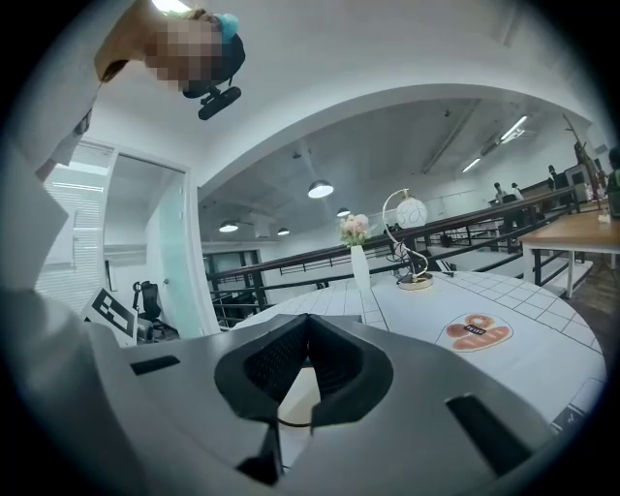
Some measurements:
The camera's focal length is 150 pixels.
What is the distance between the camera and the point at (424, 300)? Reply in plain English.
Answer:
Measured from the camera, the point at (424, 300) is 0.372 m away.
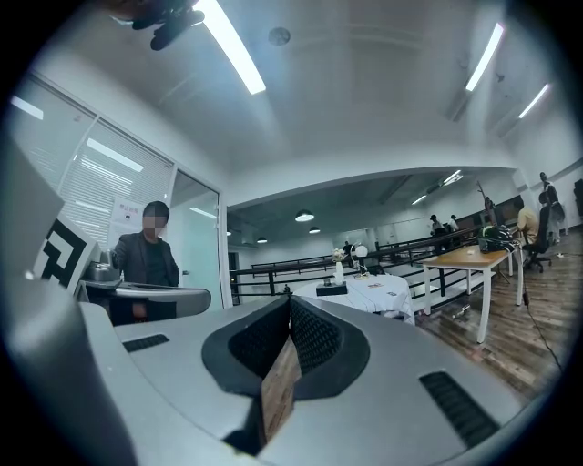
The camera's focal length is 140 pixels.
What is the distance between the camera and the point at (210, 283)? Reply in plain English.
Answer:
Measured from the camera, the point at (210, 283) is 1.826 m away.
